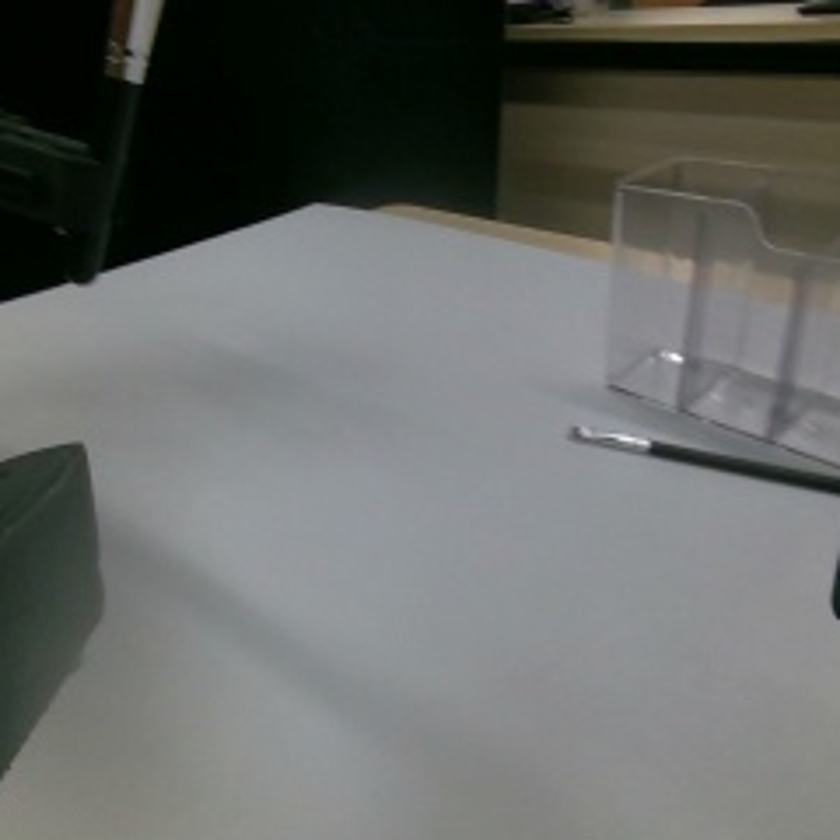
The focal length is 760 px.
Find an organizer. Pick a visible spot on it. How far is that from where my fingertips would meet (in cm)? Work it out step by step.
Where the fingertips would meet: at (457, 462), depth ≈ 11.2 cm
Organizer: at (778, 341), depth ≈ 30.0 cm
Forward = object depth − fingertip depth = 30.0 − 11.2 = 18.8 cm
Right of the fingertips ≈ 14.2 cm
Down from the fingertips ≈ -3.7 cm
Distance = √(forward² + right² + down²) = √(18.8² + 14.2² + (-3.7)²) = 23.8 cm
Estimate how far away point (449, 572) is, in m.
0.27
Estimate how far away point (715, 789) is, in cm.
19.3
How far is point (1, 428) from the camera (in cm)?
38.9
